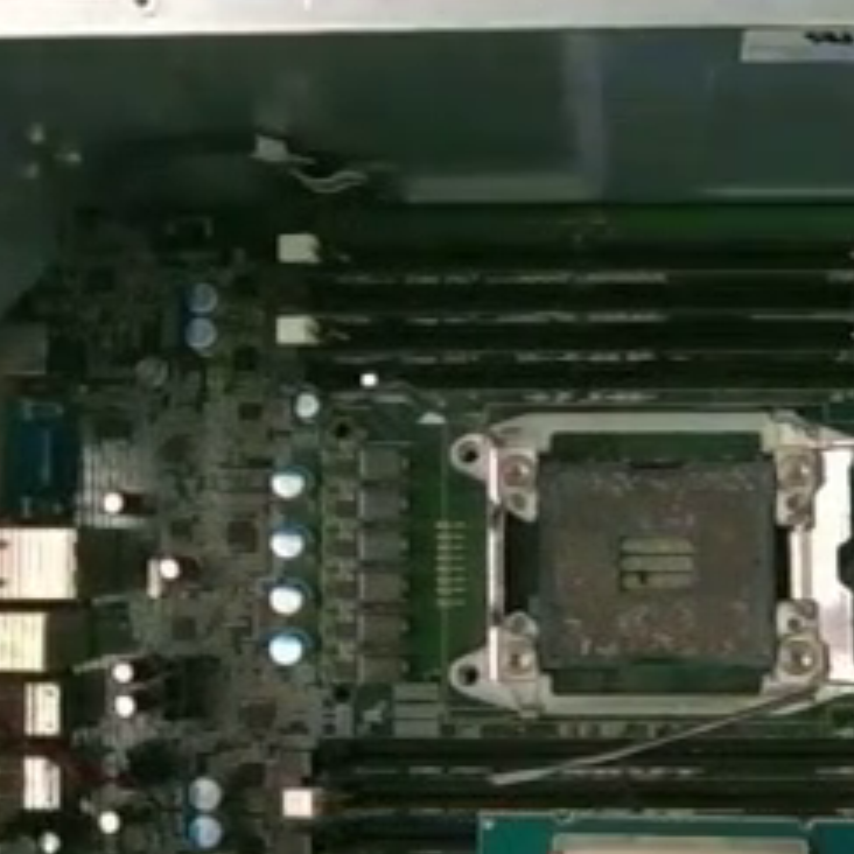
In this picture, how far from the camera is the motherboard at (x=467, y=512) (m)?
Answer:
Measured from the camera, the motherboard at (x=467, y=512) is 0.351 metres away.
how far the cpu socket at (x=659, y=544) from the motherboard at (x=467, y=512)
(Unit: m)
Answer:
The direct distance between the cpu socket at (x=659, y=544) and the motherboard at (x=467, y=512) works out to 0.049 metres.
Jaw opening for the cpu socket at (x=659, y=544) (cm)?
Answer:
In reality, the cpu socket at (x=659, y=544) is 8.6 centimetres wide.
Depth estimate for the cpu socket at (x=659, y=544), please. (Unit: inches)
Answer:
From the viewpoint of this photo, the cpu socket at (x=659, y=544) is 13.7 inches away.
